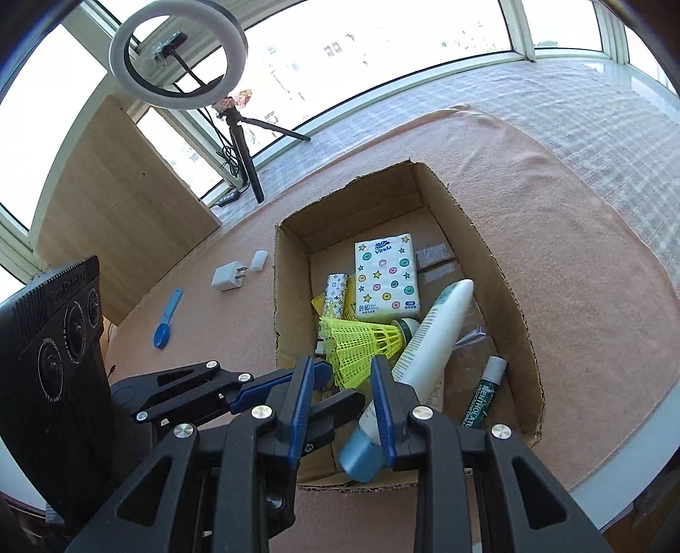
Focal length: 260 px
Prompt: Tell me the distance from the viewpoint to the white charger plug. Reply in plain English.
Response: The white charger plug sits about 13.9 in away.

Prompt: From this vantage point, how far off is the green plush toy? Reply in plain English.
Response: This photo doesn't show any green plush toy.

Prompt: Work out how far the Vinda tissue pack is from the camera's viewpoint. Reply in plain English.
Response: About 8.6 in.

